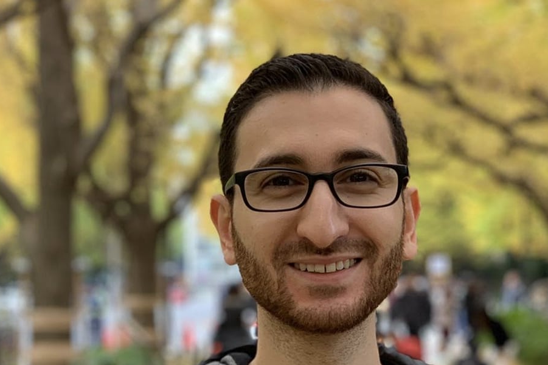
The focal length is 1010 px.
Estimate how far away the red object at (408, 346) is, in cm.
928.9
